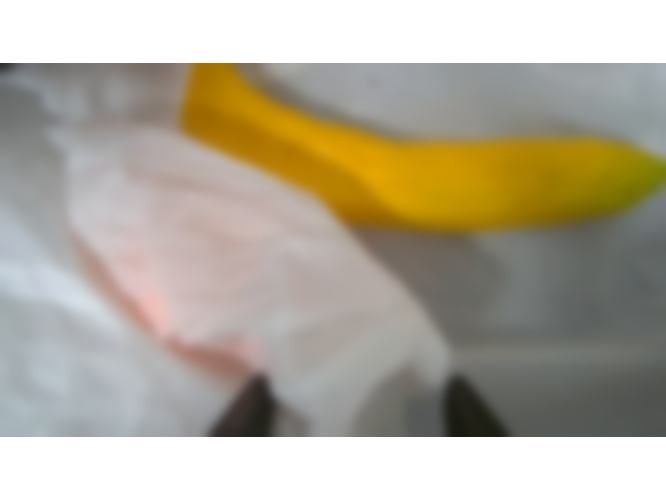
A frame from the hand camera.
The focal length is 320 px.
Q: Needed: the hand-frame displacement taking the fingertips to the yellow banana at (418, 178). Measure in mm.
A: 22 millimetres to the right / 43 millimetres up / 48 millimetres forward
